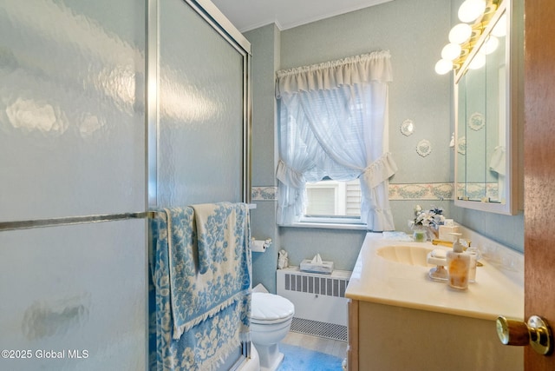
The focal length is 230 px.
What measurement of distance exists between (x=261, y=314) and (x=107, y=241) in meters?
1.16

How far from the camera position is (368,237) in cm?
172

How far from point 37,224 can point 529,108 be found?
107cm

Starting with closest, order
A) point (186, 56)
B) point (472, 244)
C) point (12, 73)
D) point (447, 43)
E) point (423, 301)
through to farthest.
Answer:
1. point (12, 73)
2. point (423, 301)
3. point (186, 56)
4. point (472, 244)
5. point (447, 43)

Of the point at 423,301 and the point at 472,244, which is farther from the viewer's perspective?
the point at 472,244

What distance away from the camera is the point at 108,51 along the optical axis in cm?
69

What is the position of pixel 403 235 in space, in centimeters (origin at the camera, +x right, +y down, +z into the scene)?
(94, 38, 176)

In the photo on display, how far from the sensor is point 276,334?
153 centimetres

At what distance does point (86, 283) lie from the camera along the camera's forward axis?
24.8 inches

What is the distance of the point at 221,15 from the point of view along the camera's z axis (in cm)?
118

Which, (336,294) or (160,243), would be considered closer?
(160,243)

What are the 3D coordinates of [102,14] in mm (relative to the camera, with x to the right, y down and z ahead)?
(-503, -492, 676)

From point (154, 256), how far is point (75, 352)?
0.97ft

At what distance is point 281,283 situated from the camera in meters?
2.17

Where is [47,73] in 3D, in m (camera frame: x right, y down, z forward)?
(-0.54, -0.26, 0.55)

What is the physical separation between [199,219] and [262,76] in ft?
6.17

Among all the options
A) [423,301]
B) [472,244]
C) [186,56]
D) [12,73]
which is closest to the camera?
[12,73]

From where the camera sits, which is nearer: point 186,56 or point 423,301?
point 423,301

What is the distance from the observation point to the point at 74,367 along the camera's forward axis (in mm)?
596

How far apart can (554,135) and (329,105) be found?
1.87 metres

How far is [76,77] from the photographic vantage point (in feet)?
2.01

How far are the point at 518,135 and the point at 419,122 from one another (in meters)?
1.15

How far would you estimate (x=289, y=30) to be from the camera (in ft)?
7.74
